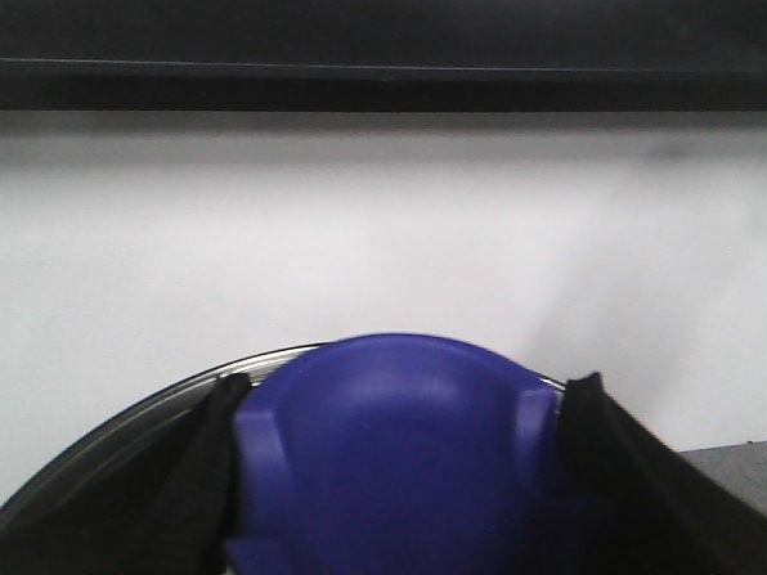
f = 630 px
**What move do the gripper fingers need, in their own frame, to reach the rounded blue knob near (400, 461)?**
Approximately 0.2 cm left, 0.2 cm down and 0.8 cm back.

